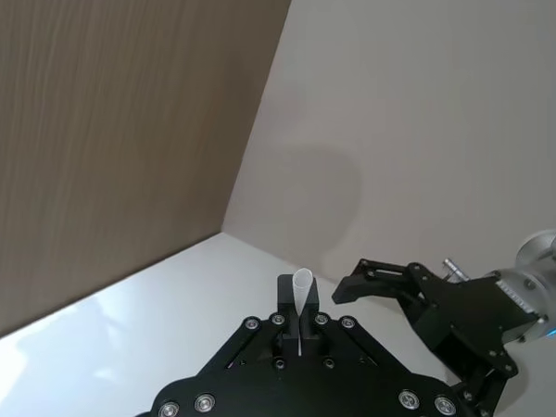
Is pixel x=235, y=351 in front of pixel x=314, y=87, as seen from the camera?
Yes.
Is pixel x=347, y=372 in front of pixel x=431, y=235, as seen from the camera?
Yes.
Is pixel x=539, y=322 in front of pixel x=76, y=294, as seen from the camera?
Yes.
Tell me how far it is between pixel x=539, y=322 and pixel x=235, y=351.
~0.241 meters
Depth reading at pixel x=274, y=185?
Its depth is about 0.747 meters.
